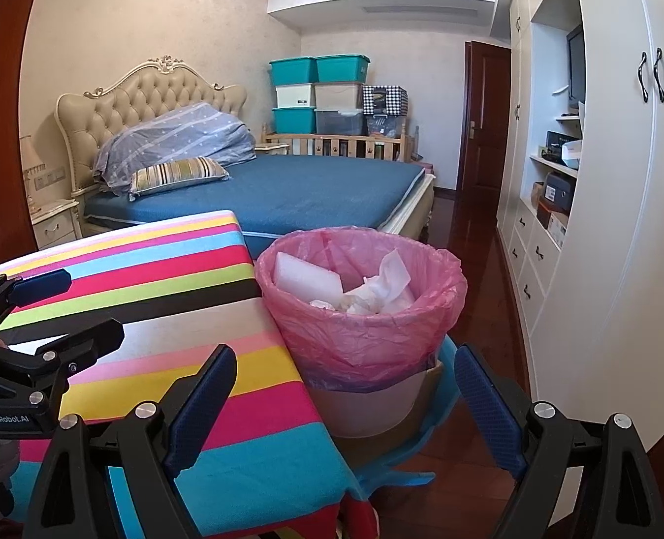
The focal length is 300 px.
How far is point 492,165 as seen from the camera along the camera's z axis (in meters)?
3.190

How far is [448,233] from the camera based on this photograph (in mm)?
2600

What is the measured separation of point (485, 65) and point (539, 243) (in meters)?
2.915

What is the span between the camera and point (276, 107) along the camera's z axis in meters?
3.360

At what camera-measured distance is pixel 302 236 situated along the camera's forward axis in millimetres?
424

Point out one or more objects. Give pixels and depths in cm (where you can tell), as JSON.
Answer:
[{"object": "blue stool", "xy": [444, 393]}, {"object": "blue bed", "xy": [303, 189], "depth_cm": 132.1}, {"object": "striped table", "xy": [156, 338], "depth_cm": 26.5}, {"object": "pink bag", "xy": [363, 318], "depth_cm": 25.3}]

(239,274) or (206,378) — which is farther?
(239,274)

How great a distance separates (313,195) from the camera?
1.208 meters

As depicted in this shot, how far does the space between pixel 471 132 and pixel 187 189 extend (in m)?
3.251

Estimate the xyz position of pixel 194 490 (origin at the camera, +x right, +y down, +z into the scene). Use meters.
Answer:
(-0.089, 0.140, 0.140)

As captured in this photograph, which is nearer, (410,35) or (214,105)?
(214,105)

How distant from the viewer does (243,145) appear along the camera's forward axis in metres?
2.252

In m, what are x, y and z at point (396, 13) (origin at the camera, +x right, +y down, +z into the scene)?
(0.759, -3.223, 2.722)

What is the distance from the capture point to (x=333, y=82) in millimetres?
2951

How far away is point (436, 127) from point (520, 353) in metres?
3.299

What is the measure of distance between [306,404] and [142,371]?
153 millimetres

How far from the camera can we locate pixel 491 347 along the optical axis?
1271 millimetres
